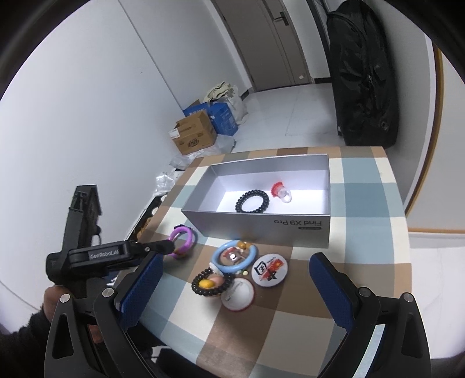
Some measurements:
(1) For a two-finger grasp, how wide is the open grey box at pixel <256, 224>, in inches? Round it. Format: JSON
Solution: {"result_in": 5}
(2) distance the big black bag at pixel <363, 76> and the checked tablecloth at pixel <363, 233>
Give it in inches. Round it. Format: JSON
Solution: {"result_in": 14}
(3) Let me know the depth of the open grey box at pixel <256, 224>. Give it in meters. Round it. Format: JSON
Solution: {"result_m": 0.19}
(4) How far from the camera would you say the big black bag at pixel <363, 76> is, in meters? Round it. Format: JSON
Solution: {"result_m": 0.24}
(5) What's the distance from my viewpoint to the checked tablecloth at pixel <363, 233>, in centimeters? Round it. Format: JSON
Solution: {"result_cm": 17}
